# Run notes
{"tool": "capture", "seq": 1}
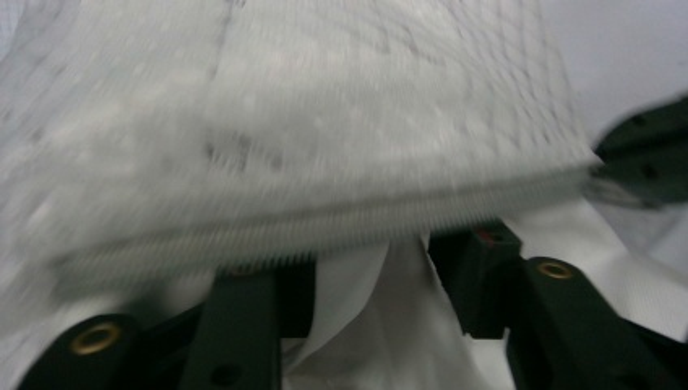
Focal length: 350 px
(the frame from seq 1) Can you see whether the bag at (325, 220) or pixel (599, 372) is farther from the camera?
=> the bag at (325, 220)
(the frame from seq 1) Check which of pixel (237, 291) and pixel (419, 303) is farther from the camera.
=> pixel (419, 303)
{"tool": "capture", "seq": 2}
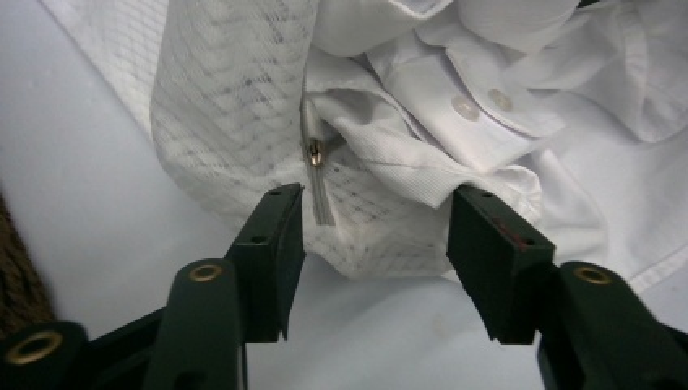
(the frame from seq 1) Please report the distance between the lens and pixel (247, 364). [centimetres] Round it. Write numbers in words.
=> five centimetres
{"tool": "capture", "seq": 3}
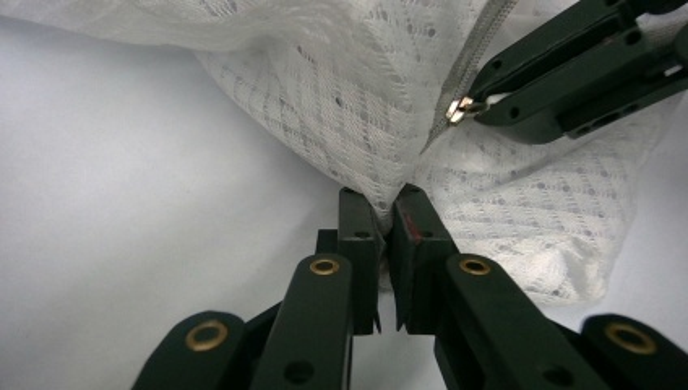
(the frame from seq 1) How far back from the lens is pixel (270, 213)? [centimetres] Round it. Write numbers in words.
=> eight centimetres
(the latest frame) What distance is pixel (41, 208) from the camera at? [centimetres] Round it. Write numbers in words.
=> eleven centimetres
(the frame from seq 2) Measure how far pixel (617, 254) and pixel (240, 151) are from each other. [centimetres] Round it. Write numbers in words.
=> eighteen centimetres
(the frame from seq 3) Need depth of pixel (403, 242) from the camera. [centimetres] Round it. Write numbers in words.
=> eight centimetres
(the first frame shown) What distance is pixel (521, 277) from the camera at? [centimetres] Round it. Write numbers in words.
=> seven centimetres
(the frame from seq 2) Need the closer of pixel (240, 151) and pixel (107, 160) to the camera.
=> pixel (240, 151)
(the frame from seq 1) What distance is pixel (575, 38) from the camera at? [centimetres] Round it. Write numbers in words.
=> nineteen centimetres
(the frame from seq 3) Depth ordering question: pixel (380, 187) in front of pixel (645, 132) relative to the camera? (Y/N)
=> Y
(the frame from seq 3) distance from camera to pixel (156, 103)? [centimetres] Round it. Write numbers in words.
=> thirteen centimetres
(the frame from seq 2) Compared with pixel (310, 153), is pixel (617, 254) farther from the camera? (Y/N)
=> Y
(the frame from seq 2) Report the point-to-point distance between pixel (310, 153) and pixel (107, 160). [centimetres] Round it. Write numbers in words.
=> eleven centimetres
